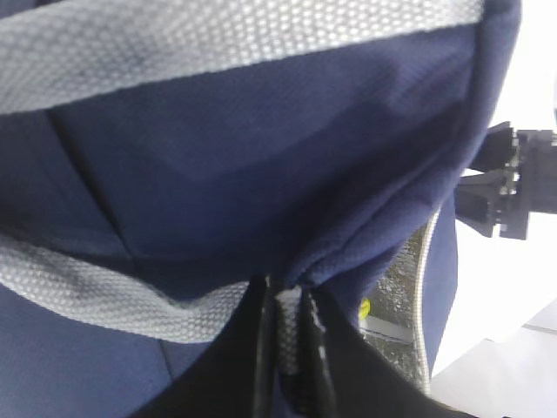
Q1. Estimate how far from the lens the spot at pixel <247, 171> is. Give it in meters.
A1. The spot at pixel <247, 171> is at a depth of 0.122 m.

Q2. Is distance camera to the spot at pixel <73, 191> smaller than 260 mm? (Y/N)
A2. Y

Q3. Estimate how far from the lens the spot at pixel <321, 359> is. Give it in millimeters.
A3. The distance between the lens and the spot at pixel <321, 359> is 77 mm.

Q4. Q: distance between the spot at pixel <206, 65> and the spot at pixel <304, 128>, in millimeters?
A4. Measured point to point, the spot at pixel <206, 65> and the spot at pixel <304, 128> are 34 mm apart.

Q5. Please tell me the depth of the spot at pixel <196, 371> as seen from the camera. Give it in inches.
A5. The camera sees the spot at pixel <196, 371> at a depth of 2.9 in.

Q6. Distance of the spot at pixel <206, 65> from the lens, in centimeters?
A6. Relative to the camera, the spot at pixel <206, 65> sits at a depth of 10.1 cm.

